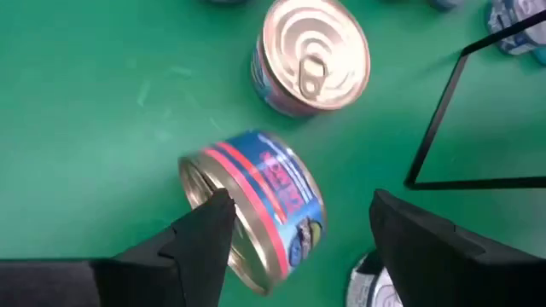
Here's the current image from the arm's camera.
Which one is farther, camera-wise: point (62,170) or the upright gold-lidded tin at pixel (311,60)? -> the upright gold-lidded tin at pixel (311,60)
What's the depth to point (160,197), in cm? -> approximately 17.6 centimetres
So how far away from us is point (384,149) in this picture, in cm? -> approximately 26.2 centimetres
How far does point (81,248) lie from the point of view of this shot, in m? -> approximately 0.155 metres
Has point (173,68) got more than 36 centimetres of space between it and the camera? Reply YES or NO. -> NO
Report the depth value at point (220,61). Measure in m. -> approximately 0.208 metres
